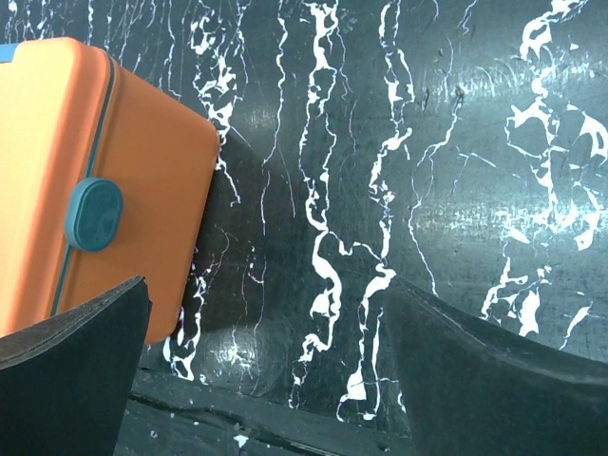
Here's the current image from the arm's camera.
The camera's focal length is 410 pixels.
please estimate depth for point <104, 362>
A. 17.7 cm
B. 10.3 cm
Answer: B. 10.3 cm
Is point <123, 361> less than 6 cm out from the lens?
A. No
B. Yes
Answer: A. No
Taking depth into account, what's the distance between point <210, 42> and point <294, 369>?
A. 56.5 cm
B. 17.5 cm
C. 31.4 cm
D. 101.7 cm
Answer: C. 31.4 cm
